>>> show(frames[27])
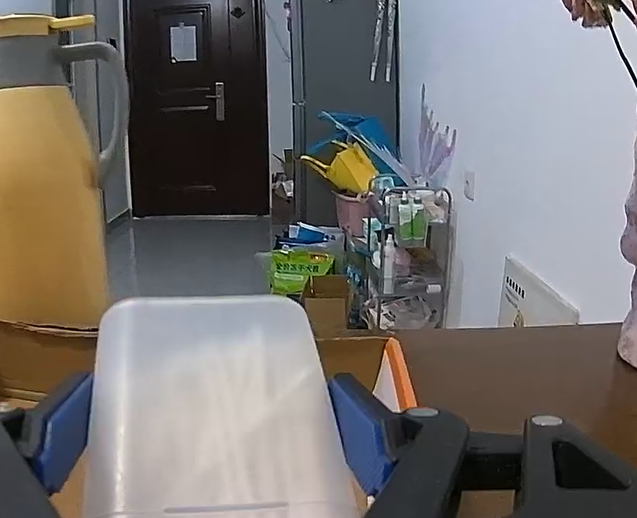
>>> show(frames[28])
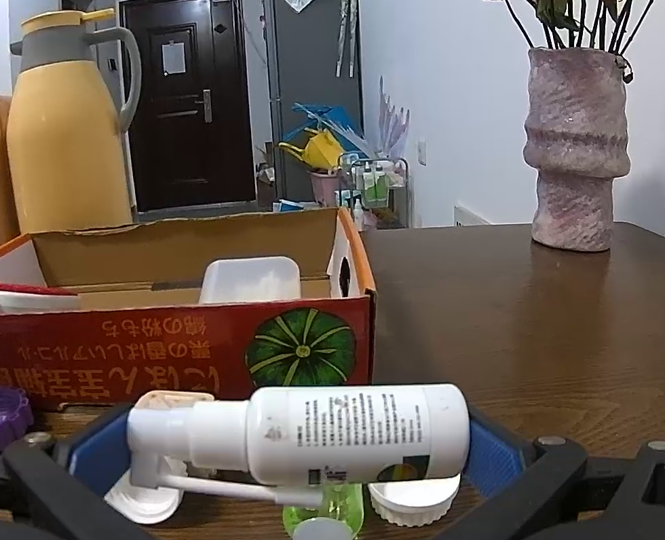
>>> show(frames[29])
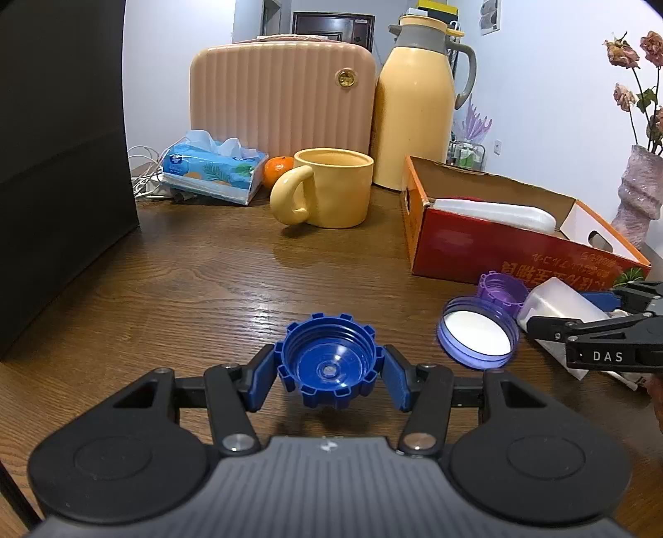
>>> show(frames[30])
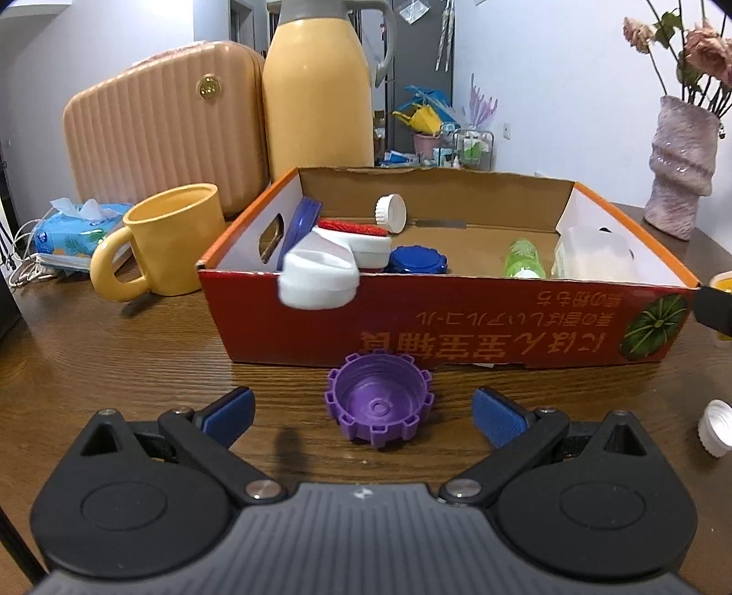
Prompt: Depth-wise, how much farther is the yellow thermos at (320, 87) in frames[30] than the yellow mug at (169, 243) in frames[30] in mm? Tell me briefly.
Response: 81 mm.

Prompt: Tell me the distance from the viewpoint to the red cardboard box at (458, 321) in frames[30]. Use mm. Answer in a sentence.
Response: It's about 175 mm away.

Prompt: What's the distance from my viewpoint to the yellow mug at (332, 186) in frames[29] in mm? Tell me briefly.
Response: About 333 mm.

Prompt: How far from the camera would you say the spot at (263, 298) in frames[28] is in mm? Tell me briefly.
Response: 310 mm, roughly.

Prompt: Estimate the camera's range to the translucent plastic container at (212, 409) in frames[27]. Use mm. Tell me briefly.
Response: 118 mm.

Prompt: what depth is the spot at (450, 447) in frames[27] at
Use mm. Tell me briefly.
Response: 85 mm from the camera.

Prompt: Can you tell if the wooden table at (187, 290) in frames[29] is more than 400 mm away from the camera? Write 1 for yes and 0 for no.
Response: 0

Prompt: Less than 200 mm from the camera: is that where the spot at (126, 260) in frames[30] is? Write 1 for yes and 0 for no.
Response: 0

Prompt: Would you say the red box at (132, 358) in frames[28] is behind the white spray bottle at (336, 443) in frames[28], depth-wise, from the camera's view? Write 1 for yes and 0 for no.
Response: 1

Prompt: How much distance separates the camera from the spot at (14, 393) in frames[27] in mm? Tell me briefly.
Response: Somewhere near 409 mm.

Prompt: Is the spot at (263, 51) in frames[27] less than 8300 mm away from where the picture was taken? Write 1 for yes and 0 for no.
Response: 1

